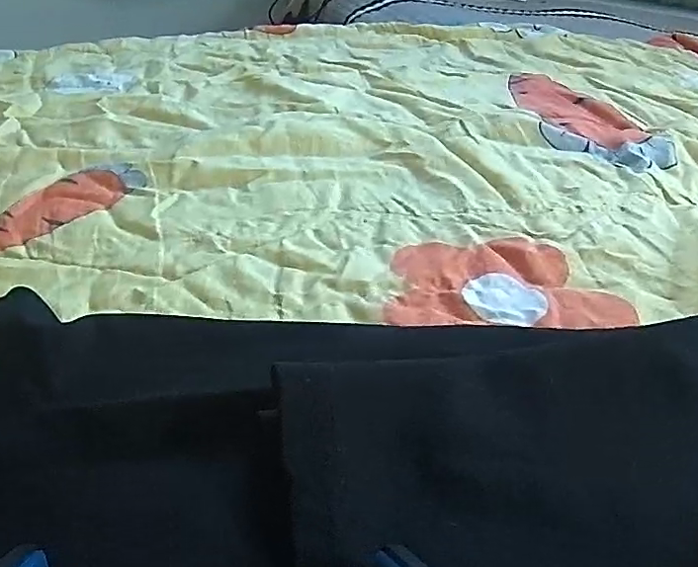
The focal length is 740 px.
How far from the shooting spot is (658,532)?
17.7cm

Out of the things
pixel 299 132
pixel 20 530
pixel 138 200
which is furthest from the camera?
pixel 299 132

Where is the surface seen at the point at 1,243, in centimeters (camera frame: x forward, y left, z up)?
(30.3, 15.3, 2.1)

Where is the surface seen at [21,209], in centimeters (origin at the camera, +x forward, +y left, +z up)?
(33.3, 15.7, 3.9)

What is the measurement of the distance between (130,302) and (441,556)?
0.15 meters

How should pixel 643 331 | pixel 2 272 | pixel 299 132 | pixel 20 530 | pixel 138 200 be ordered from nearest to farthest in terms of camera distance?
pixel 20 530 < pixel 643 331 < pixel 2 272 < pixel 138 200 < pixel 299 132

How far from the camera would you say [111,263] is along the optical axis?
0.954ft

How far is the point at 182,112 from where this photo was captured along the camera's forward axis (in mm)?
458

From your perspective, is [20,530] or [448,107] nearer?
[20,530]

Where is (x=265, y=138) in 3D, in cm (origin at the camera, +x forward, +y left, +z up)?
(40.5, 4.5, 8.1)

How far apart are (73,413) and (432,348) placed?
109 mm

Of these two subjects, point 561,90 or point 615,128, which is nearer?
point 615,128

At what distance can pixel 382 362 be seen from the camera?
20.7 cm

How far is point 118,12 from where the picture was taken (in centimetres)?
135.9

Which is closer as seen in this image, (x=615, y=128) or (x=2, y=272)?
(x=2, y=272)

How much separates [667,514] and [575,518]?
0.03m

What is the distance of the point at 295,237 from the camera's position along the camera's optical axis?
316 millimetres

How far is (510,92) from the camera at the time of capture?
0.56m

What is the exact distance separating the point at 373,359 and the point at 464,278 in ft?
0.29

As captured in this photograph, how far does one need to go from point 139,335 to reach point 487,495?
0.381ft

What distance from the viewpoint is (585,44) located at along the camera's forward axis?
759 millimetres

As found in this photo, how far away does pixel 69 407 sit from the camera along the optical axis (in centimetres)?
19.1

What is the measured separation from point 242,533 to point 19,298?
119mm
